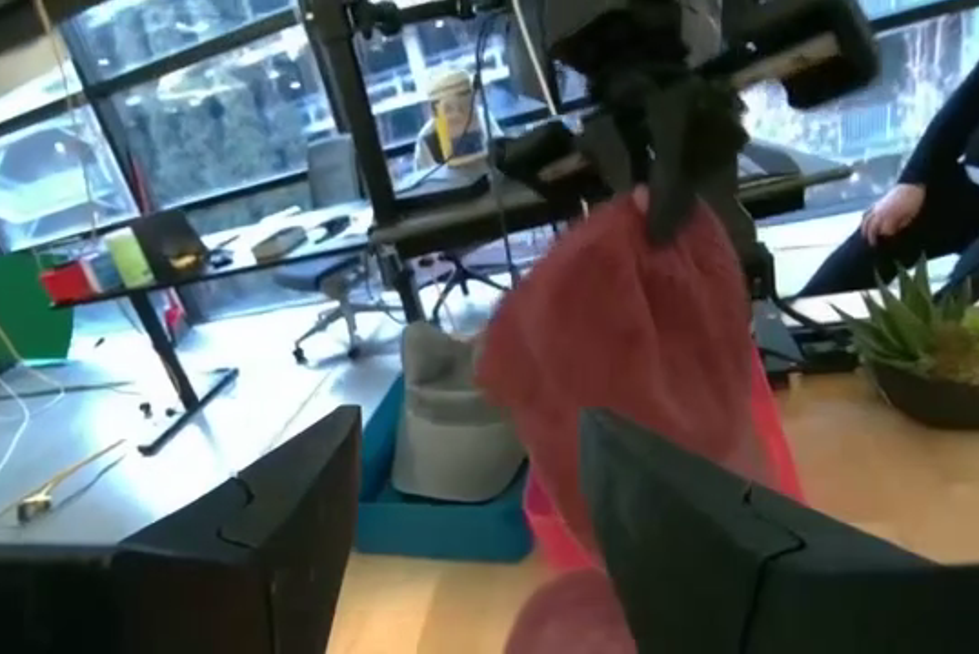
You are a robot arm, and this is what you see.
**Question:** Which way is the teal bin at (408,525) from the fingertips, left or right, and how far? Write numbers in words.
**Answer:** Left by eleven millimetres

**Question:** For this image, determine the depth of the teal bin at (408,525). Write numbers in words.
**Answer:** Four hundred ninety-eight millimetres

